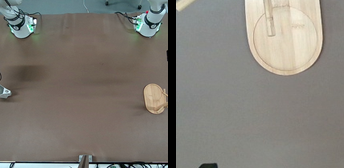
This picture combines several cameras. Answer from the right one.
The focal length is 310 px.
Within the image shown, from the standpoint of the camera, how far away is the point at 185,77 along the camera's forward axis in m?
0.65

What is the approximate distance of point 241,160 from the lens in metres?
0.68

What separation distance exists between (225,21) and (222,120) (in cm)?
19.7

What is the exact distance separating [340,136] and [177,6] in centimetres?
41.5

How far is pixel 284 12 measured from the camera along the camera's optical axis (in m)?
0.56

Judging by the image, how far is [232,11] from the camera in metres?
0.59

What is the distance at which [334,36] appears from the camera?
1.844 ft

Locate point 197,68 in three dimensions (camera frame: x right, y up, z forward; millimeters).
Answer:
(-116, 32, 638)

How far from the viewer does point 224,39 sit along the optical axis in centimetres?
61.1

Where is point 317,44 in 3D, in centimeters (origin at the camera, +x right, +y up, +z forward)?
(10.6, 7.2, 56.4)

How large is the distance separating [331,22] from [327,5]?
32mm

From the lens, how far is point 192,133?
0.68m

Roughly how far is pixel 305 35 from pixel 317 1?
67 millimetres

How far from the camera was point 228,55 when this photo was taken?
618 millimetres

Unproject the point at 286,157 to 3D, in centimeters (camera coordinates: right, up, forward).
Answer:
(5.6, -15.2, 65.3)

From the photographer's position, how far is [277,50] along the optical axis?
58.3 centimetres

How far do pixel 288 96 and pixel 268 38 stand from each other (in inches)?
4.73
